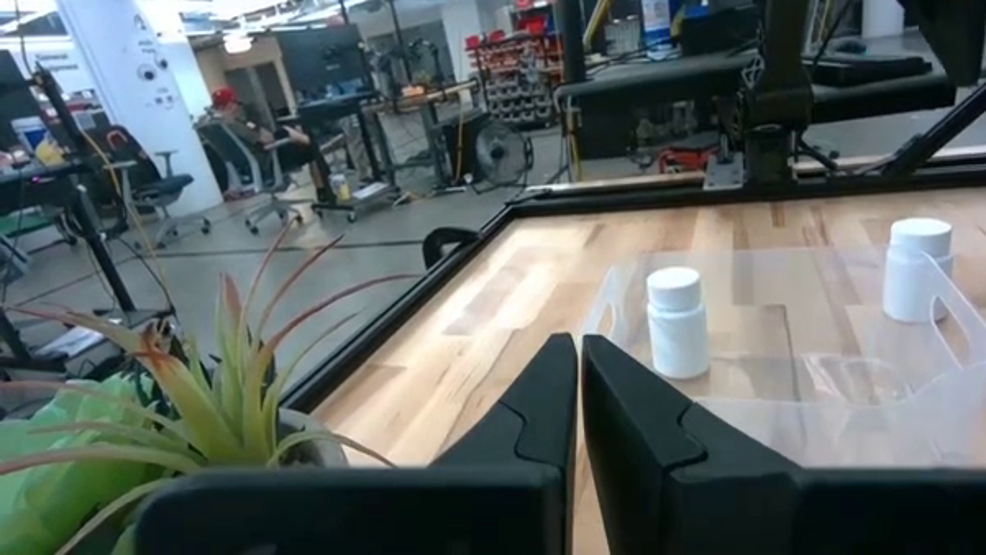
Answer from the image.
Input: If a robot cleared objects in order of distance from the camera, farthest first, would the plant at (220, 434) be cleared before the bottle at (676, 307)?
Output: no
Input: If the bottle at (676, 307) were nudged slightly to the left from the camera's view, would the bottle at (676, 307) and the plant at (220, 434) end up closer together or further apart?
Output: closer together
Input: Sweeping the plant at (220, 434) farther from the bottle at (676, 307): fingers go on which side of the plant at (220, 434), right or left, in the camera view?
Output: right
Input: Adding atmospheric haze in post, where far objects fade toward gray, which of the plant at (220, 434) or the bottle at (676, 307) would keep more of its original color?
Output: the plant
